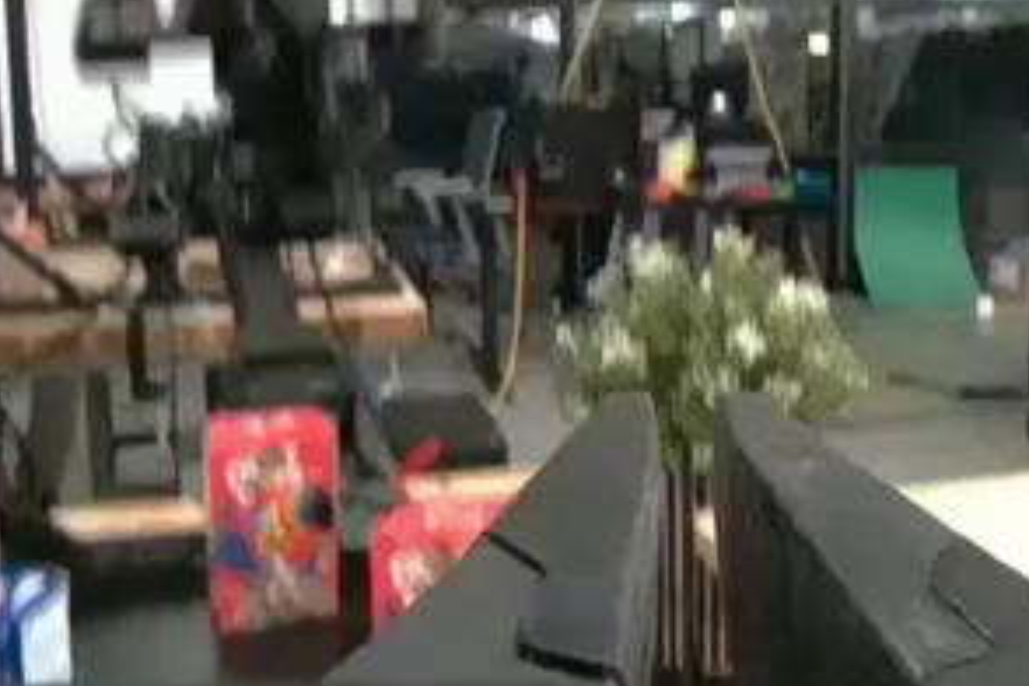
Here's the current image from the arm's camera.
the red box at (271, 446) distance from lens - 0.696 metres.
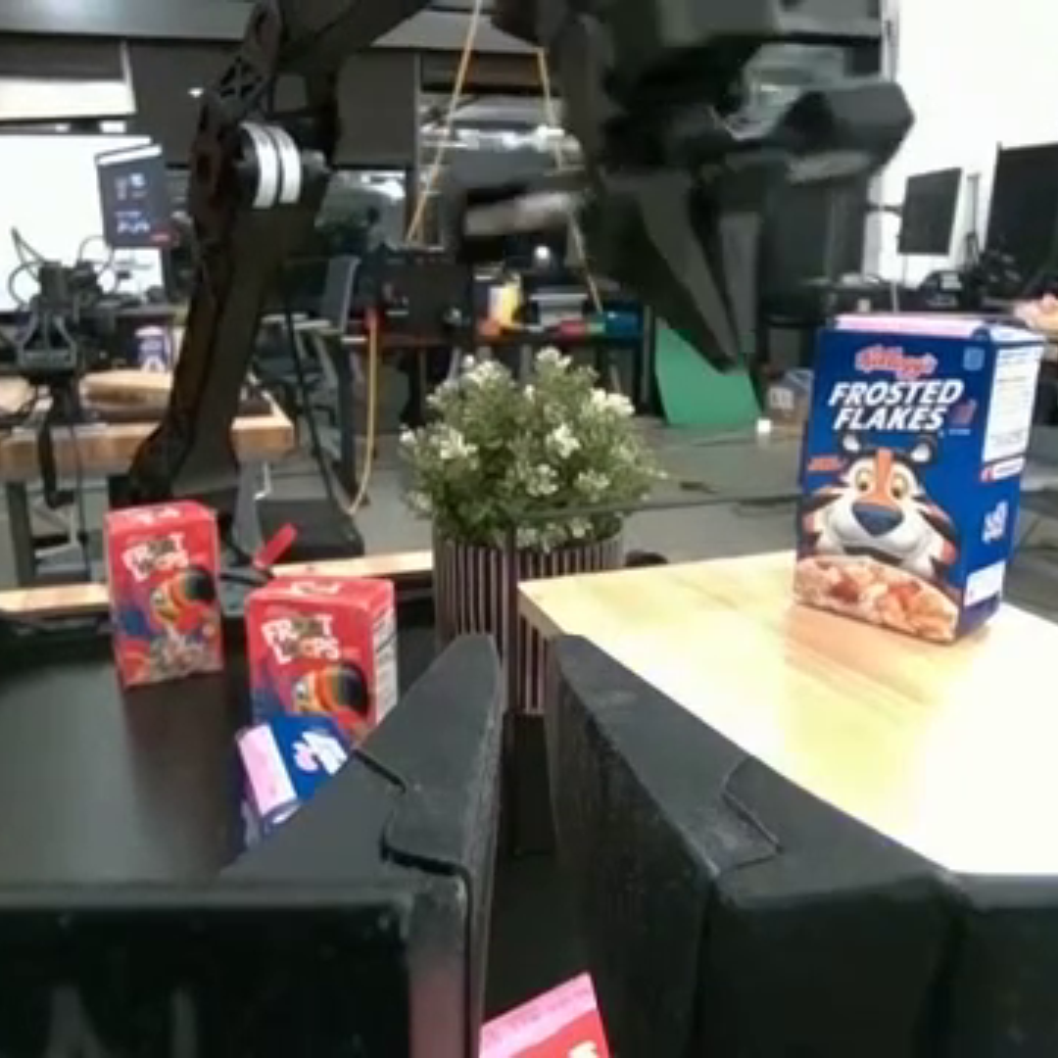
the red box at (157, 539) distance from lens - 0.685 metres.
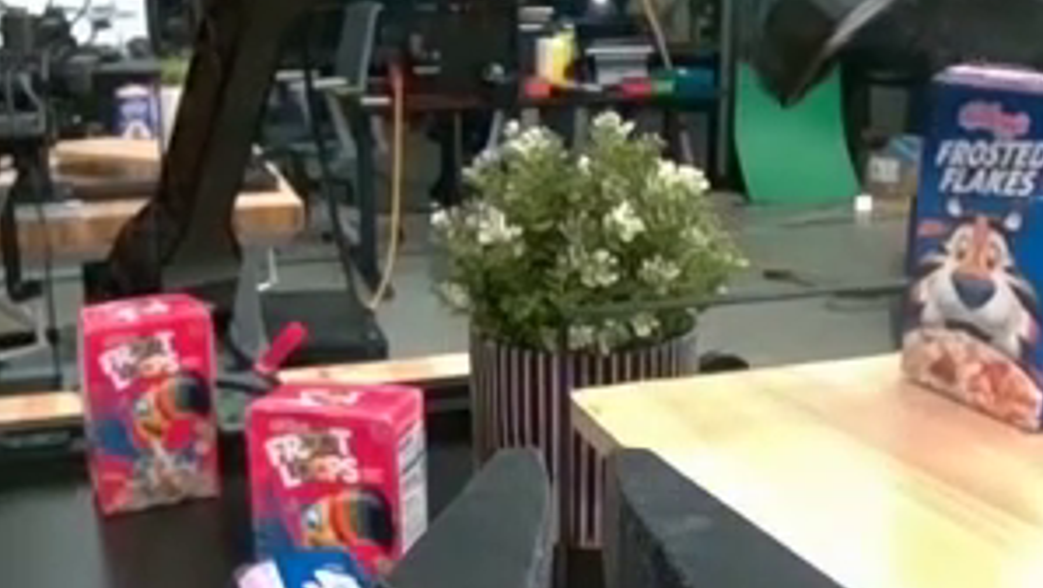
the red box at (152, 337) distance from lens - 0.687 metres.
